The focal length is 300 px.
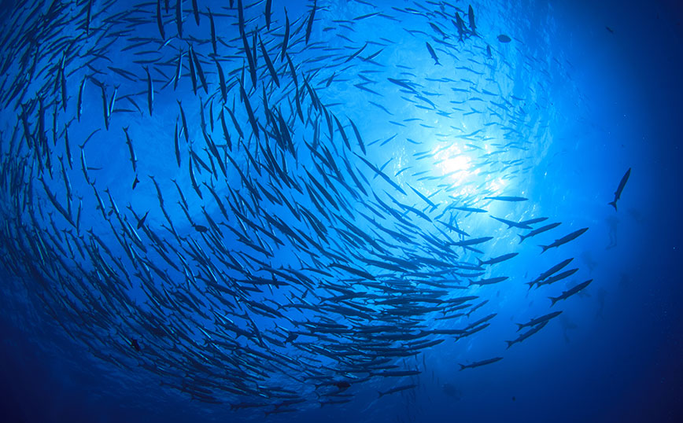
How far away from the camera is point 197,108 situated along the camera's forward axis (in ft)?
30.0

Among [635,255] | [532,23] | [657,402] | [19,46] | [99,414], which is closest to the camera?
[19,46]

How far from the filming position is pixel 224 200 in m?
11.0

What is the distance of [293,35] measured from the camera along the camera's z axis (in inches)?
282

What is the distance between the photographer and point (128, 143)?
4.78 m

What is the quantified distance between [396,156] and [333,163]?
18.5 feet

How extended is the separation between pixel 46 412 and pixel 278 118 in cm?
3123

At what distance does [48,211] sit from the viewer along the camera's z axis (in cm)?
1170

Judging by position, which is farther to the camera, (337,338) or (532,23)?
(337,338)

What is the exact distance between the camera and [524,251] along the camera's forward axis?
635 inches

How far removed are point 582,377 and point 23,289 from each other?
1665 inches

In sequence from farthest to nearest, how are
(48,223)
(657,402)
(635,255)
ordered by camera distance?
(657,402)
(635,255)
(48,223)

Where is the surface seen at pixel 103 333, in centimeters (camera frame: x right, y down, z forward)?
(-1259, 647, 1606)

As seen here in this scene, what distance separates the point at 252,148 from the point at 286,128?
481 centimetres

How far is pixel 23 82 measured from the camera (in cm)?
754

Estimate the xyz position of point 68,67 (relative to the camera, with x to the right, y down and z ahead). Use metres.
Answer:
(-7.19, -3.80, 7.98)

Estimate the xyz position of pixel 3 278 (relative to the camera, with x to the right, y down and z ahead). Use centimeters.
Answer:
(-1791, 357, 1609)

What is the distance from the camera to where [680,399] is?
88.5ft

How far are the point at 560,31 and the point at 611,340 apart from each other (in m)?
26.9

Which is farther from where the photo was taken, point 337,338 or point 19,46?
point 337,338

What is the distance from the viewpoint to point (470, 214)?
44.3 feet

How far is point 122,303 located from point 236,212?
9.23 meters

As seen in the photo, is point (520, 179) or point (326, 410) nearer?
point (520, 179)
